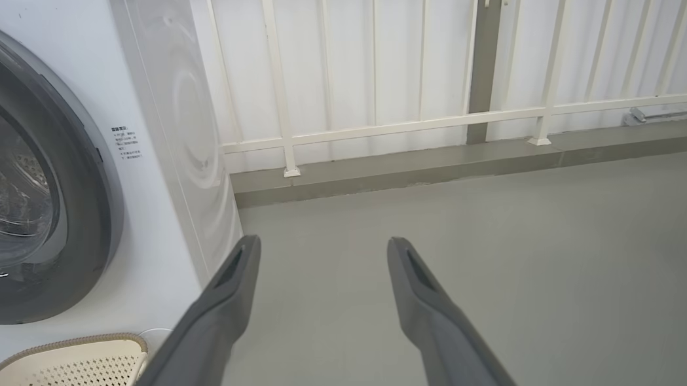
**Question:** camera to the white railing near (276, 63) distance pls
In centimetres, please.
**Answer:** It's 105.1 centimetres away.

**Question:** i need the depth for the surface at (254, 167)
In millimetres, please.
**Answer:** That's 1306 millimetres.

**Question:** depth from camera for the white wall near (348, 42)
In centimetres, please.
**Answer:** That's 115.7 centimetres.

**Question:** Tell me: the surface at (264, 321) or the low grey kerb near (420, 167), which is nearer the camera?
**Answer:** The surface at (264, 321) is nearer the lens.

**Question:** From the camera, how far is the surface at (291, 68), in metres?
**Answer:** 1.156 metres or so.

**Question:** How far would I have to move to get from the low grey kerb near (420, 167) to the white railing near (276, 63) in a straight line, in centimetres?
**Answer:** Best guess: 65.2 centimetres.

